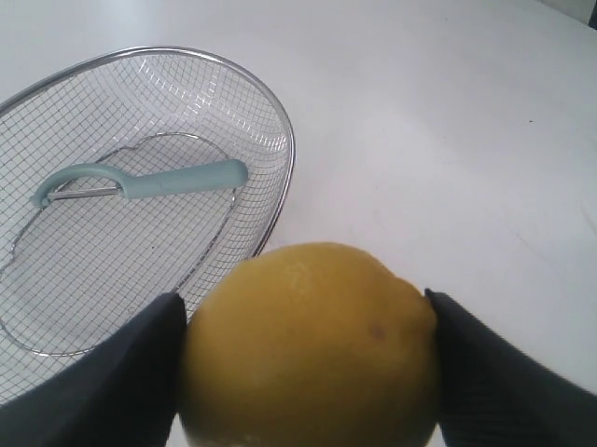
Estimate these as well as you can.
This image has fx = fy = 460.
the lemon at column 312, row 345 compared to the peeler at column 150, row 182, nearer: The lemon
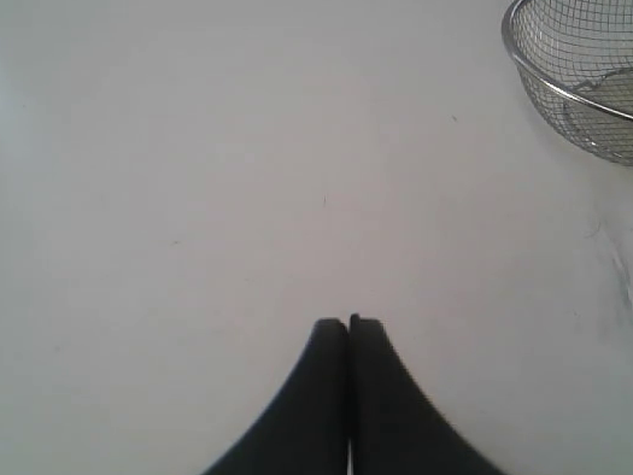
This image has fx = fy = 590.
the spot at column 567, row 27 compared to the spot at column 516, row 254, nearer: The spot at column 516, row 254
